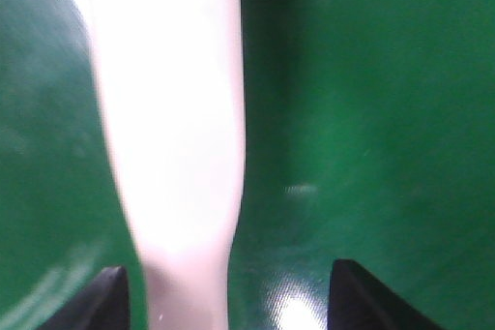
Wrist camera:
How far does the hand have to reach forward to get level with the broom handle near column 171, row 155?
About 2.2 centimetres.
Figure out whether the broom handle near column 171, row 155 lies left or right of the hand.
Going by the photo, left.
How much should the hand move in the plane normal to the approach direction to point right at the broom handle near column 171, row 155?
It's 1.5 centimetres to the left and 3.1 centimetres up in the gripper's frame.
